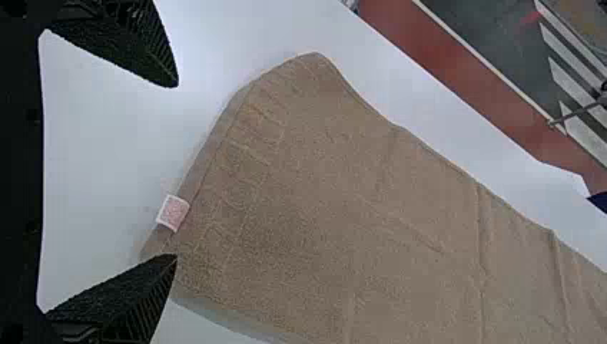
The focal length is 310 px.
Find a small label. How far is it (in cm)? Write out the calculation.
Position in the image: (175, 207)
Opposite edges: (165, 225), (179, 198)
Span in pixels = sqrt((179 - 165)**2 + (225 - 198)**2) = 30 px
True span ~ 2.6 cm
Distance from the camera = focal length * true span / span in pixels = 310 * 2.6 / 30 = 26.9 cm
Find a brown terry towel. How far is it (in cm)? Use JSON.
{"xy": [344, 242], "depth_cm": 34.7}
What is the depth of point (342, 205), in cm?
36.7
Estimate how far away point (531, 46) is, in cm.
389.9
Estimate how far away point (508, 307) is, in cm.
43.7
